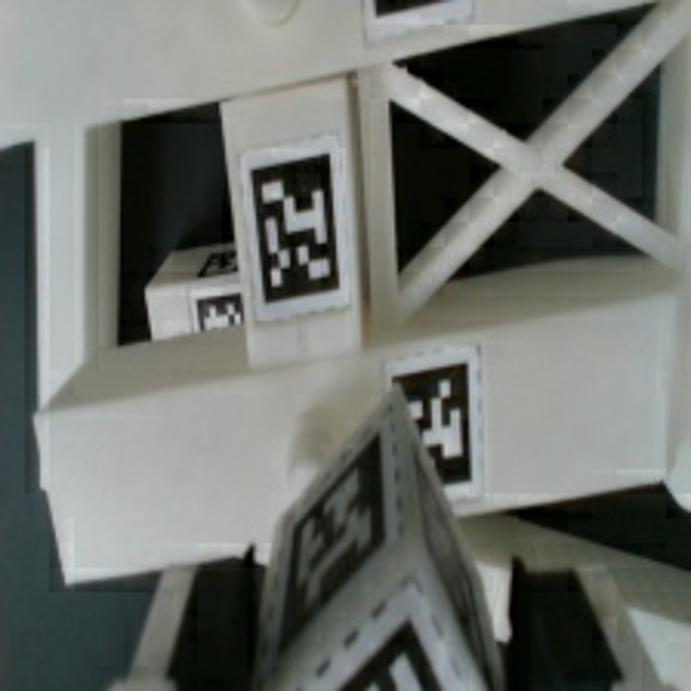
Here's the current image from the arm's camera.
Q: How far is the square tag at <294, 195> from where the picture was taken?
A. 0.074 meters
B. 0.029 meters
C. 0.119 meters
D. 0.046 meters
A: C
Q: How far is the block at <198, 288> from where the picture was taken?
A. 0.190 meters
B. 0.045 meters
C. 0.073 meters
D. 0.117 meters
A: A
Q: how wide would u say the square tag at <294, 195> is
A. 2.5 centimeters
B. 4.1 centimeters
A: A
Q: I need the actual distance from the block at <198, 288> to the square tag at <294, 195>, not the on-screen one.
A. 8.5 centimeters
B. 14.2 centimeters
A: A
